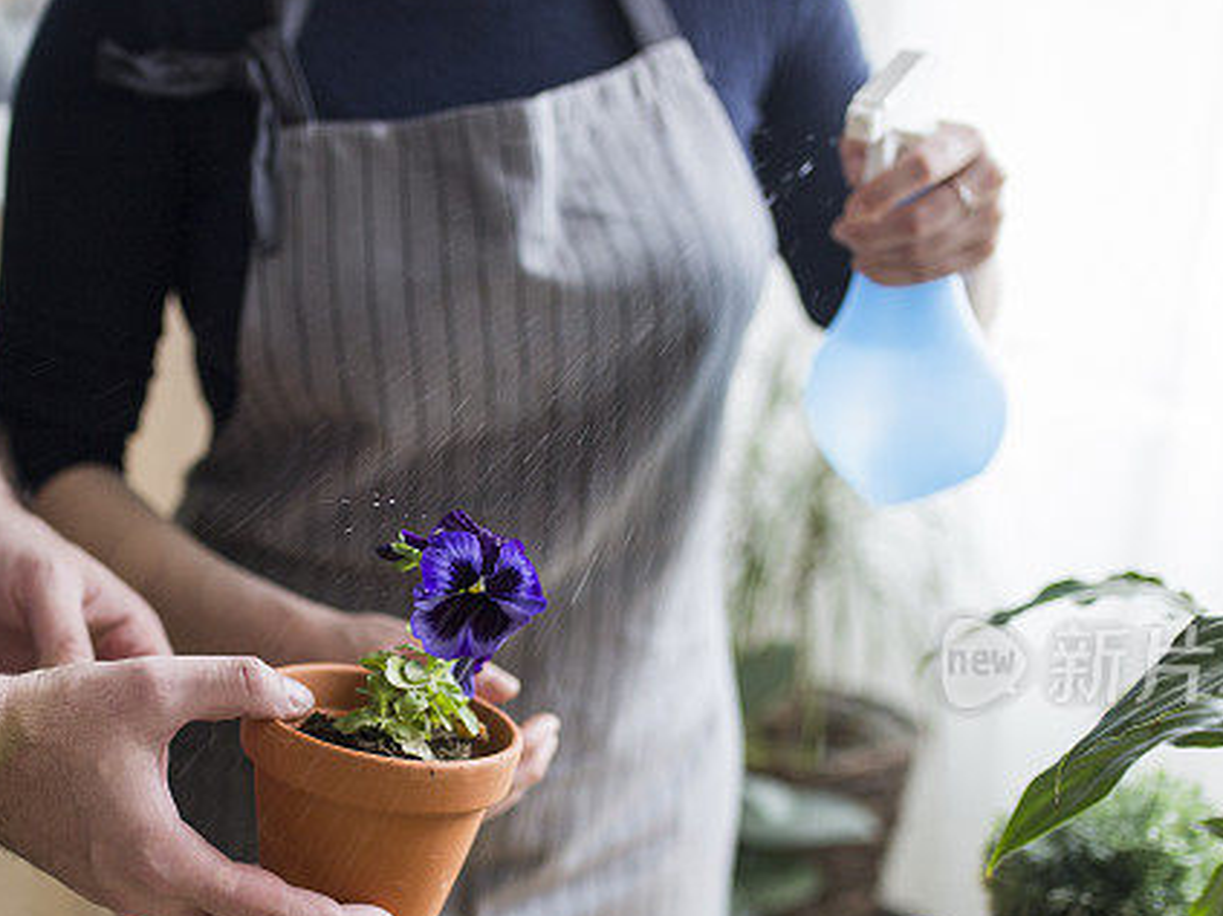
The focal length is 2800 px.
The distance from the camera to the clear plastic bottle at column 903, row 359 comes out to 1.2 meters.
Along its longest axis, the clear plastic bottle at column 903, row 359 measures 0.2 meters.
